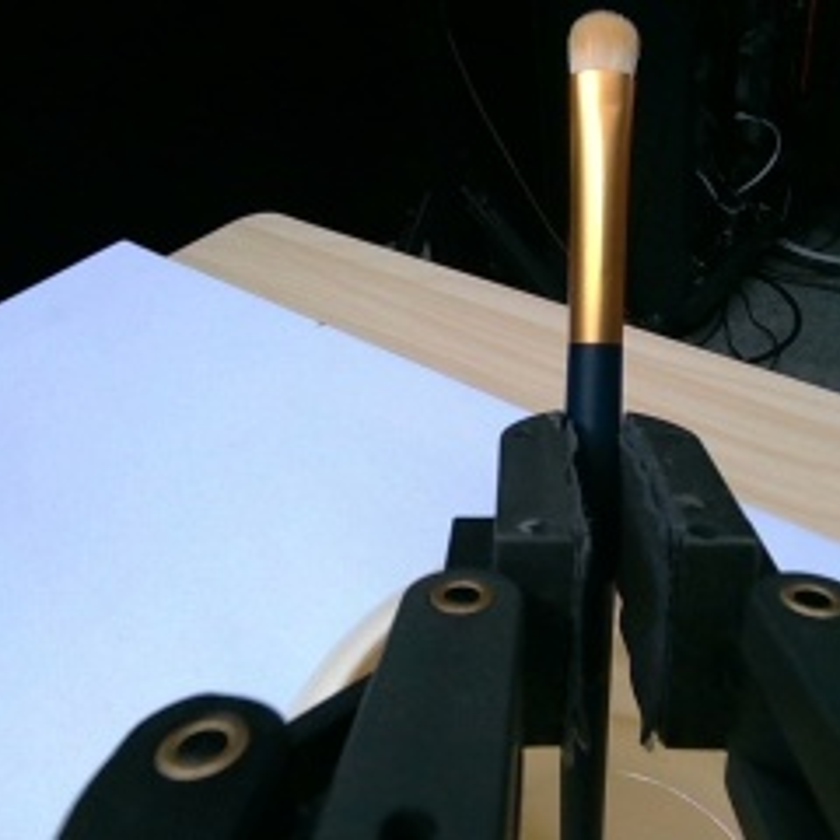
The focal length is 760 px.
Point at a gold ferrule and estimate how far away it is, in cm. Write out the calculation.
Location: (596, 85)
Endpoints: (597, 341), (602, 72)
Apparent size = sqrt((602 - 597)^2 + (341 - 72)^2) = 269 px
Real size: about 2.9 cm
Distance = focal length * real size / apparent size = 760 * 2.9 / 269 = 8.2 cm
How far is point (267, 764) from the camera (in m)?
0.053
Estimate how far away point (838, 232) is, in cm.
160.1
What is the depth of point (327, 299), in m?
0.450
